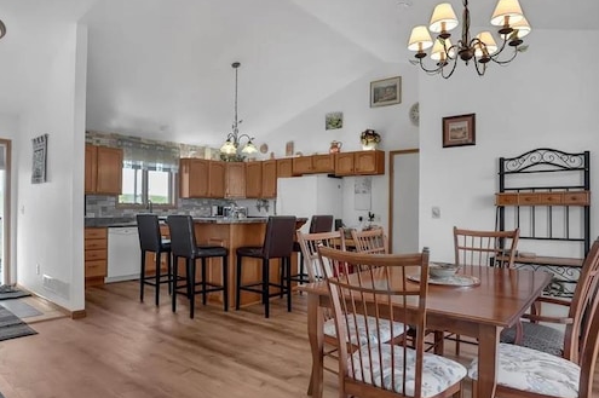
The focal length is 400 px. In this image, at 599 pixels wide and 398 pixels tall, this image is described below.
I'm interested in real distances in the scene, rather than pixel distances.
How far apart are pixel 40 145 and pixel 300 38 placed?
3423mm

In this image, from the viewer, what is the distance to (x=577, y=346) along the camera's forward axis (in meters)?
2.03

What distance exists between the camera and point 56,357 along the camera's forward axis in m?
2.80

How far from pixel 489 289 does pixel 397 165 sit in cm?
405

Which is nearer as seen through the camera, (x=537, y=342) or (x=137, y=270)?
(x=537, y=342)

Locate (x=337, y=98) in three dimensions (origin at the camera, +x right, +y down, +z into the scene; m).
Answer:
(0.60, -1.65, 6.60)

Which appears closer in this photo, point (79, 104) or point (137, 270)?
point (79, 104)

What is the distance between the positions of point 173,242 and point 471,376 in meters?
3.12

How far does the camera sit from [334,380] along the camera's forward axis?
2.62m

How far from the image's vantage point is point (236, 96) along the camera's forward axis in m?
6.22

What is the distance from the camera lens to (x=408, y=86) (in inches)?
230

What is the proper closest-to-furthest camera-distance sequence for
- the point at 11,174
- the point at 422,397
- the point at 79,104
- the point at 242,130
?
the point at 422,397 < the point at 79,104 < the point at 11,174 < the point at 242,130

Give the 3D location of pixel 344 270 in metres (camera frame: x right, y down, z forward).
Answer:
(0.17, 0.27, 1.54)

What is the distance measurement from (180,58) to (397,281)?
420 cm

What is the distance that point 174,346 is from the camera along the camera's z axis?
3101mm

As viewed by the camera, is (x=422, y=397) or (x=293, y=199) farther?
(x=293, y=199)

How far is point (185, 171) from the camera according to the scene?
7082mm

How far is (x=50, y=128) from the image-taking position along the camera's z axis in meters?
4.28

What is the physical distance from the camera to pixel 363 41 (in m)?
4.83

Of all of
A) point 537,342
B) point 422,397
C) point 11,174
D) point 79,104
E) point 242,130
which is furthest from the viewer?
point 242,130

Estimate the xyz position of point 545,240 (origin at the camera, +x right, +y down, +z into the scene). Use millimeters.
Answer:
(2119, 359, 3624)

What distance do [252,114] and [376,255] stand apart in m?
5.73

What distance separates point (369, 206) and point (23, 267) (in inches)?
192
